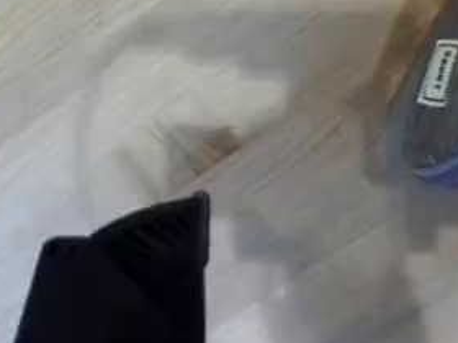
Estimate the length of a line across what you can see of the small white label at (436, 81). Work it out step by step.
True size ≈ 3.9 cm
Endpoints: (428, 107), (452, 39)
Size in pixels = √((452 − 428)² + (107 − 39)²) = 72 px
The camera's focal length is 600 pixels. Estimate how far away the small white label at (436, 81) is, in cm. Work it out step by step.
Depth = focal length × true size ÷ size in pixels = 600 × 3.9 ÷ 72 = 32.5 cm
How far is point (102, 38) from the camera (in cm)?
38.3
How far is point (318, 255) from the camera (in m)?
0.392
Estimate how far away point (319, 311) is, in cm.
39.6
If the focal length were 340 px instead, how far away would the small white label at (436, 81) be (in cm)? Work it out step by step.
Depth = focal length × true size ÷ size in pixels = 340 × 3.9 ÷ 72 = 18.4 cm
